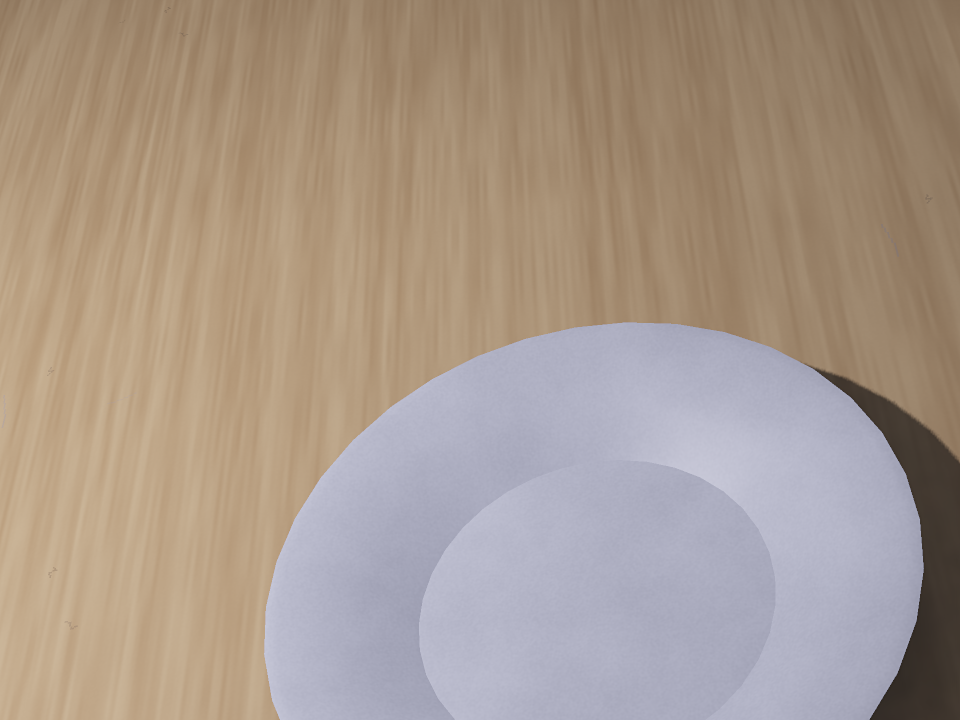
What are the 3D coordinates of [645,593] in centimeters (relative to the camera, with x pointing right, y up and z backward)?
(3.7, -5.2, -38.1)

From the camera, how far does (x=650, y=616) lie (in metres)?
0.376

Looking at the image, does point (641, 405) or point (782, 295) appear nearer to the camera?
point (641, 405)

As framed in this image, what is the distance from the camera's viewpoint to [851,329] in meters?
0.424

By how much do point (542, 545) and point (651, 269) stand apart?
0.095m

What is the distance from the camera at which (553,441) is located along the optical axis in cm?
41.4

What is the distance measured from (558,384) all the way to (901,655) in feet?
0.380

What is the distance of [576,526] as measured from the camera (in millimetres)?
399

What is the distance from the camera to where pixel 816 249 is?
44.6cm

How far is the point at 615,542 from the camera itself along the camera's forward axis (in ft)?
1.288

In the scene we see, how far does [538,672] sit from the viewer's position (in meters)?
0.374

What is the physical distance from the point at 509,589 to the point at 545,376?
0.057m

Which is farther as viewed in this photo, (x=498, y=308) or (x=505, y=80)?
(x=505, y=80)

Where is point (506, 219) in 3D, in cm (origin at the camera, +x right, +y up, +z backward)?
(0.8, 4.0, -48.6)

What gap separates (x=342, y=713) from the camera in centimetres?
36.8

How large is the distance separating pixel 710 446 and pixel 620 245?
0.086 metres

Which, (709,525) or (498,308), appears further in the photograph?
(498,308)
